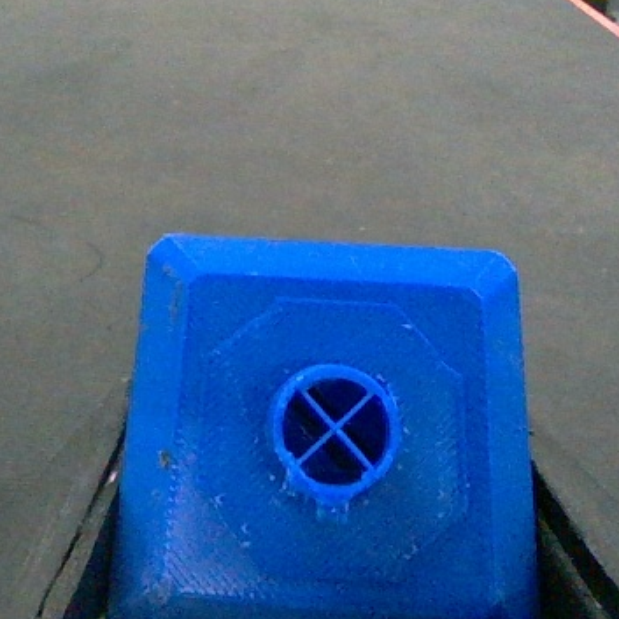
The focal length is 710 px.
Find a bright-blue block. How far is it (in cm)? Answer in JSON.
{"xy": [327, 474], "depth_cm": 7.4}
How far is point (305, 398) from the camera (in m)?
0.072
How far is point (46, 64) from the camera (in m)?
0.811
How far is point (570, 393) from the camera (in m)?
0.410
